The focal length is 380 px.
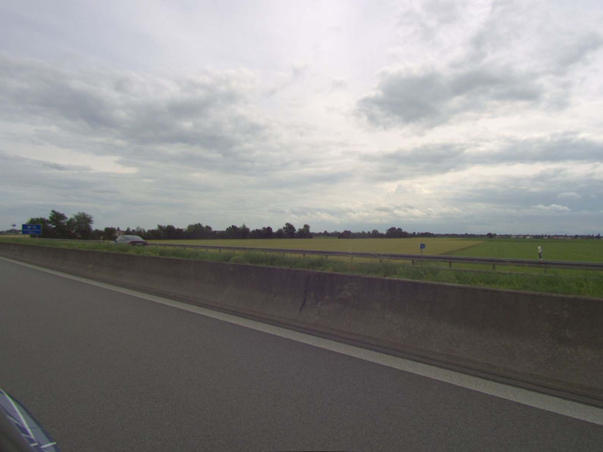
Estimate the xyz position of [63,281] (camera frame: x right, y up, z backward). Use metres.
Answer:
(-7.25, -1.66, -11.82)

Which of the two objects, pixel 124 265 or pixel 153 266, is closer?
pixel 153 266

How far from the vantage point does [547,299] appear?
3.64 meters

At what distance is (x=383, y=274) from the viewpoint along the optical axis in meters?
5.81

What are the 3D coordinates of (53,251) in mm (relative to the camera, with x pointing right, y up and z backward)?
(-10651, -1074, -16644)

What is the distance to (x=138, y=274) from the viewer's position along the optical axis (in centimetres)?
1027

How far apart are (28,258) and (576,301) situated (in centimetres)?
2270

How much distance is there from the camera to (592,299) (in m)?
3.40

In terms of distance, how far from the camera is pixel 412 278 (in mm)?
4784

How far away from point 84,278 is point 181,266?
5.44m

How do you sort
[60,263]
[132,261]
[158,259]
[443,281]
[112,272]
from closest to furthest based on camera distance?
[443,281] → [158,259] → [132,261] → [112,272] → [60,263]

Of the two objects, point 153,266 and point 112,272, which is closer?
point 153,266

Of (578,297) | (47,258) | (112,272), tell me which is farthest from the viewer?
(47,258)

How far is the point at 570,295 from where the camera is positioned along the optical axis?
3.51 meters

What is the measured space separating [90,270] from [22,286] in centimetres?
204

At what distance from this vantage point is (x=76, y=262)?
14151 mm

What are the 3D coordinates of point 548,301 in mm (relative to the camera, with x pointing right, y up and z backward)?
(2467, -730, -3649)

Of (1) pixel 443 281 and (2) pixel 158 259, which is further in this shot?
(2) pixel 158 259

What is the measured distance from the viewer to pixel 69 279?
12331 mm

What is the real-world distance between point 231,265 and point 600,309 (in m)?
5.86

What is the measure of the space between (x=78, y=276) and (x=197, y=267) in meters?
7.14

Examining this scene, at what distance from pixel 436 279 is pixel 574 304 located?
1642 millimetres

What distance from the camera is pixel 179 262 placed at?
884cm
